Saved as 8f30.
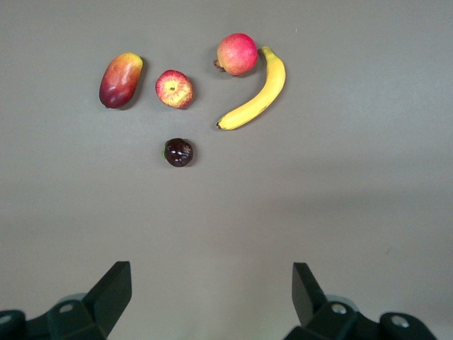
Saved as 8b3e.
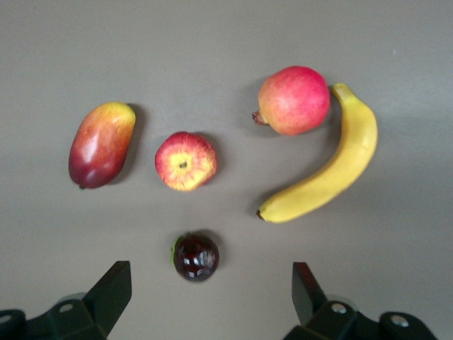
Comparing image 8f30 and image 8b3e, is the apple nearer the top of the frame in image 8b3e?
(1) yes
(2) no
(2)
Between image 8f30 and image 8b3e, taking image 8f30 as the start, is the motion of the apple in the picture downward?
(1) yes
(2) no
(1)
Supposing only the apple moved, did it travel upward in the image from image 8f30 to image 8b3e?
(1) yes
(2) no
(2)
